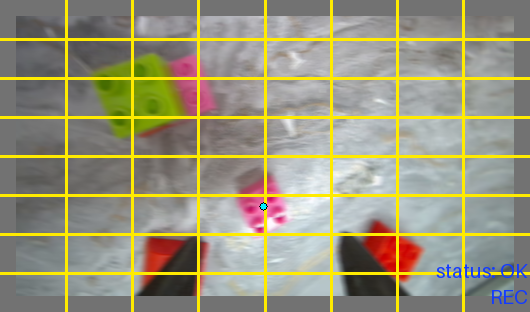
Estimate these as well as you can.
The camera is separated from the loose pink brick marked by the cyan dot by 148 millimetres.
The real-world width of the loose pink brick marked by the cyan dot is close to 31 millimetres.
